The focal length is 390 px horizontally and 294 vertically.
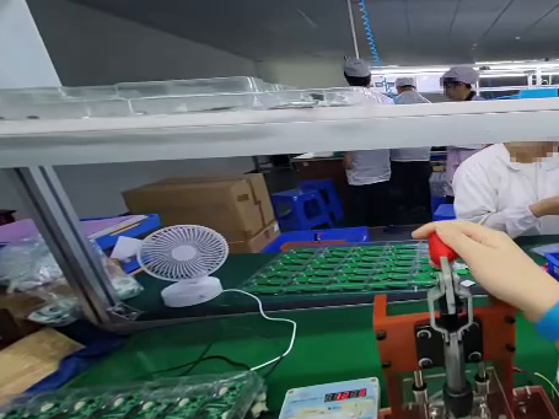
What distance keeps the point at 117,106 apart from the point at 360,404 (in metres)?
0.509

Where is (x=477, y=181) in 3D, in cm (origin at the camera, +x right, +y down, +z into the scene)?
(54.7, -11.3, 103.5)

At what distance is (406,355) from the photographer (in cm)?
32.3

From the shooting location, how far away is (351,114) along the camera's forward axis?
0.362 meters

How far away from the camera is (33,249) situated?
1.071m

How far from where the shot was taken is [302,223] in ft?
10.819

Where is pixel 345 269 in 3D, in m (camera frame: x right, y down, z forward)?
(0.159, 0.206, 1.025)

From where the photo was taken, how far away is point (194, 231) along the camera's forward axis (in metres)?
1.052

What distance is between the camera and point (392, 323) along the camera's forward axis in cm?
32.0

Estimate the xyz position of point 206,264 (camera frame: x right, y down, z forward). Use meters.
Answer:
(-0.148, 0.167, 1.049)

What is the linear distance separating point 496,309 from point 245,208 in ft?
7.522

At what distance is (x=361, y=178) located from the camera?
3.437 m

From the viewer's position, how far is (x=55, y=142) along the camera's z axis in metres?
0.506

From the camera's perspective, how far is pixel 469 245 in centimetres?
27.3
